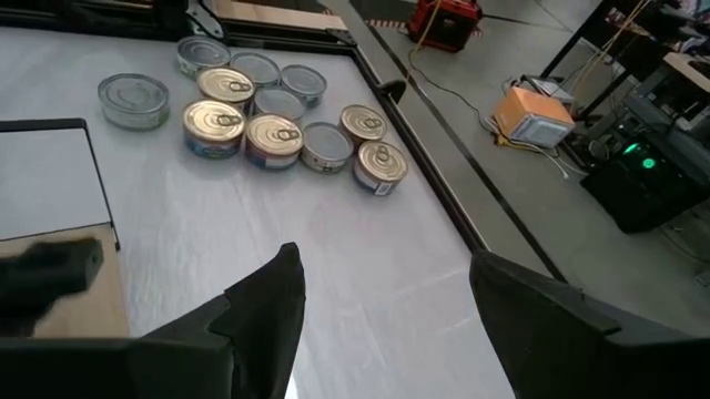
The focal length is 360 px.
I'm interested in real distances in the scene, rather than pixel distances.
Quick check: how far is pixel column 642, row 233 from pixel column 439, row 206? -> Roughly 254 centimetres
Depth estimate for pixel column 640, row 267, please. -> Roughly 217 centimetres
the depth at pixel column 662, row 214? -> Roughly 225 centimetres
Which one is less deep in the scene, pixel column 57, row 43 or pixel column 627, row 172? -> Pixel column 57, row 43
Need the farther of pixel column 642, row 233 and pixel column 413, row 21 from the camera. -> Pixel column 413, row 21
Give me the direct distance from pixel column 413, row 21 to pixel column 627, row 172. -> Roughly 192 centimetres
